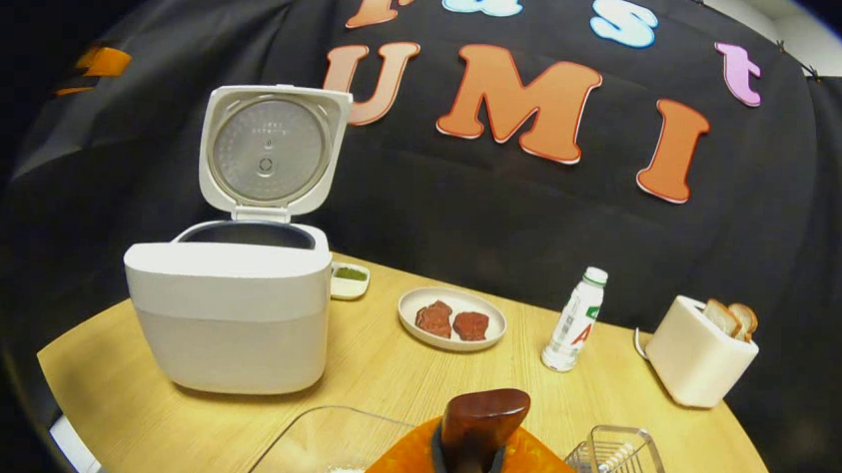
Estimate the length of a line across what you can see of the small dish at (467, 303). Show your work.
Actual size ≈ 20.1 cm
Edges: (398, 312), (506, 327)
Apparent size = √((506 - 398)² + (327 - 312)²) = 109 px
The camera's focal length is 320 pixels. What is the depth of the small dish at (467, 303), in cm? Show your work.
Depth = focal length × actual size / apparent size = 320 × 20.1 / 109 = 59.0 cm
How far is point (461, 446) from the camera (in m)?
0.101
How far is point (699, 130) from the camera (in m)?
0.545
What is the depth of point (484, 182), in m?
0.714
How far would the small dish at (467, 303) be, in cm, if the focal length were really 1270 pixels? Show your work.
Depth = focal length × actual size / apparent size = 1270 × 20.1 / 109 = 234.2 cm
